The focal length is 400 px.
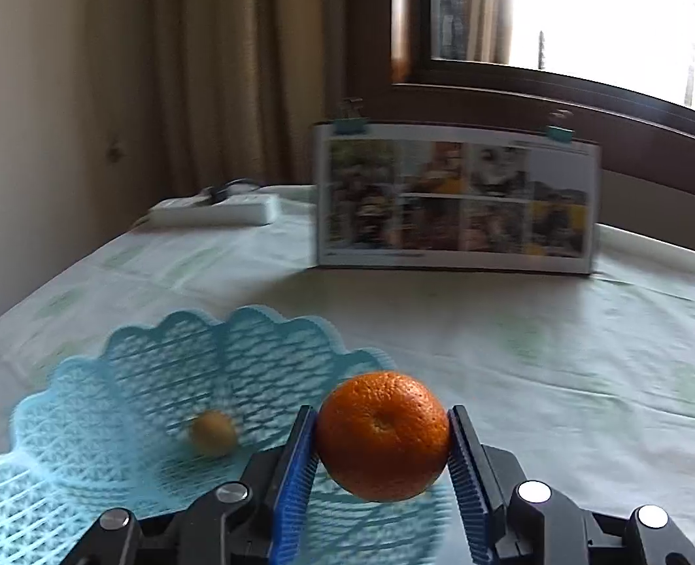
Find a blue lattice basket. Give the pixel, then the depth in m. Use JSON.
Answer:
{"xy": [122, 386], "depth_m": 0.209}

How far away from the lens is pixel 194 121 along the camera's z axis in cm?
79.6

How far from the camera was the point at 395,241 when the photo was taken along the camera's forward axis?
1.280 ft

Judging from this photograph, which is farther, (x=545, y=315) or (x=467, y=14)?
(x=467, y=14)

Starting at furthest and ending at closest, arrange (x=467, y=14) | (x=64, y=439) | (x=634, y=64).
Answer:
(x=467, y=14), (x=634, y=64), (x=64, y=439)

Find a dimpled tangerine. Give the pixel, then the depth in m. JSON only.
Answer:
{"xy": [384, 435], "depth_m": 0.099}

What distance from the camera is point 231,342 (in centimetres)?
23.1

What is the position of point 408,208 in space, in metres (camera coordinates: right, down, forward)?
(0.058, -0.072, 0.383)

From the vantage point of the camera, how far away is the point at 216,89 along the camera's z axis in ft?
2.48

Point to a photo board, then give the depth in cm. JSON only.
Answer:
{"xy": [457, 205], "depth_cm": 37.7}

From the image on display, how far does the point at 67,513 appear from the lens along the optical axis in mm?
145

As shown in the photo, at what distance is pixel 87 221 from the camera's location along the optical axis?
2.361ft

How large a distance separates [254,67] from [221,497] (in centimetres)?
79.7

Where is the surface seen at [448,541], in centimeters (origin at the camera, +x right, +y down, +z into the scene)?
(4.6, 12.1, 15.6)

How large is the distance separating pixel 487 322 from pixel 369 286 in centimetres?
11.3

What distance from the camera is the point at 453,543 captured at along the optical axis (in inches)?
6.09

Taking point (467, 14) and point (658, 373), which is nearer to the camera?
point (658, 373)

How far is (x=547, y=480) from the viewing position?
0.584 feet

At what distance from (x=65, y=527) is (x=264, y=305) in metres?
0.24

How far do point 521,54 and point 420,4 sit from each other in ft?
0.91

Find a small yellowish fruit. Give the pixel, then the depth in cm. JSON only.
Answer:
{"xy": [212, 433], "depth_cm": 19.3}
